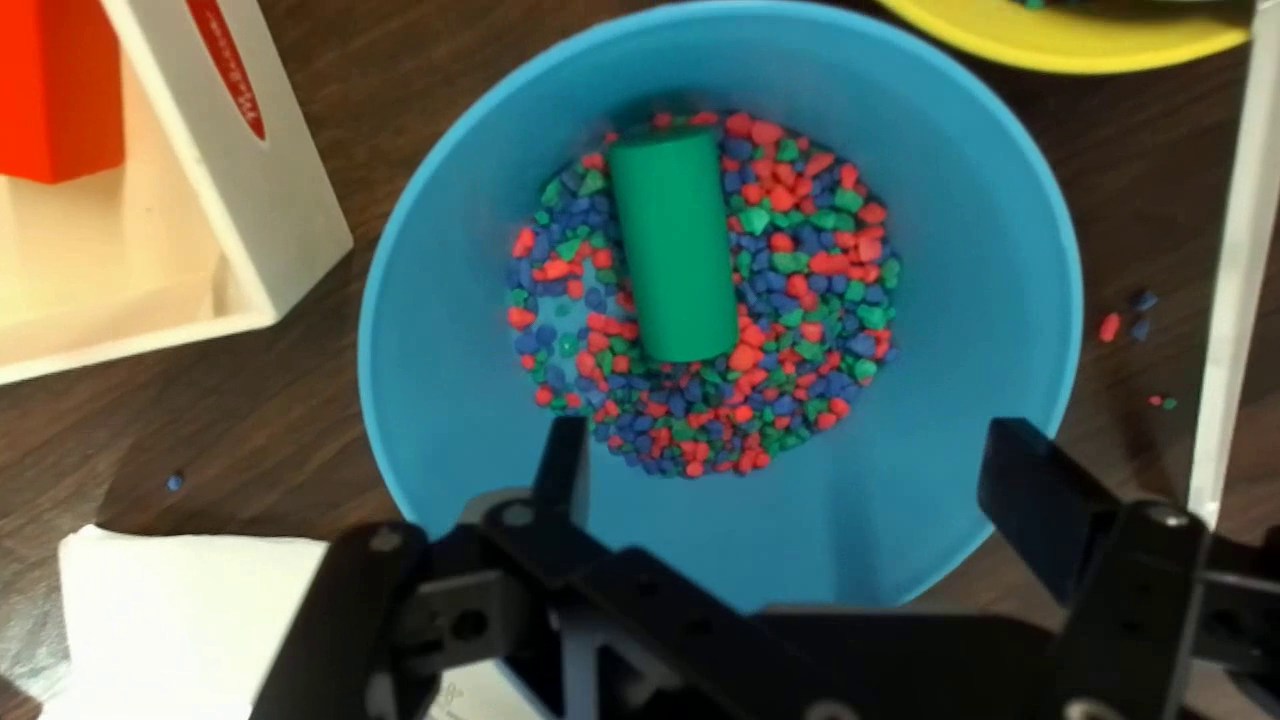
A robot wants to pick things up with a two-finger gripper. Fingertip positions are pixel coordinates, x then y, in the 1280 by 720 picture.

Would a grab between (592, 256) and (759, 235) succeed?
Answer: Yes

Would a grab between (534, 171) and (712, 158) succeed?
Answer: No

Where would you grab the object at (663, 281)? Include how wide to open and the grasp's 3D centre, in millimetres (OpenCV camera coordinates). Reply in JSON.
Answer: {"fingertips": [[588, 254], [761, 224]], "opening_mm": 51, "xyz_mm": [8, -36, 215]}

